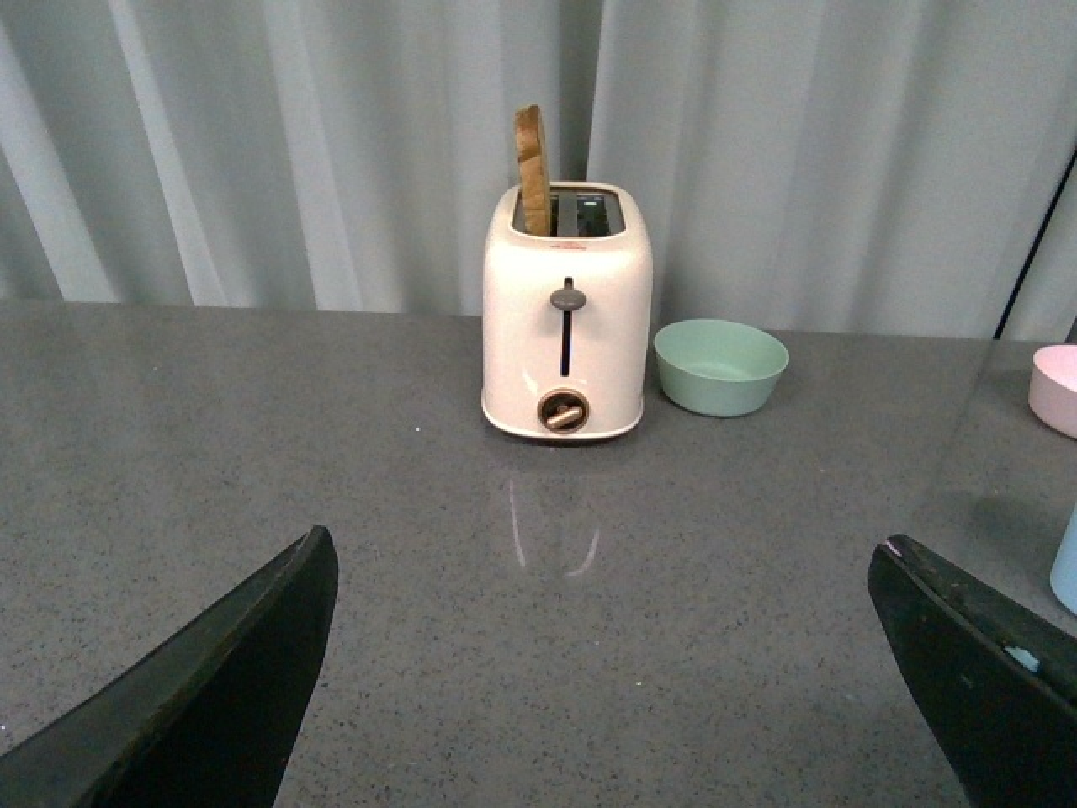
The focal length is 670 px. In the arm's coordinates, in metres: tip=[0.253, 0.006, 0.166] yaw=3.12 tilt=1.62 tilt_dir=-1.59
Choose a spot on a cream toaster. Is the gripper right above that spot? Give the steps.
Cream toaster: at (566, 295)
Where the gripper would land: below the image
Gap right in the image ≈ 0.013 m
Gap up in the image ≈ 0.358 m
Image right, in the arm's axes = (cos(yaw), sin(yaw)) = (cos(3.12), sin(3.12)) = (-1.000, 0.022)
Image up, in the arm's axes = (-sin(yaw), cos(yaw)) = (-0.022, -1.000)
Move = gap right · image right + gap up · image up = 0.013 · (-1.000, 0.022) + 0.358 · (-0.022, -1.000) = (-0.021, -0.358) m
New position = tip + move = (0.253, 0.006) + (-0.021, -0.358) = (0.232, -0.352) m
Distance to move = √((-0.021)² + (-0.358)²) = 0.359 m
Lined up (within 0.02 m)? 0.359 ≥ 0.02, so no
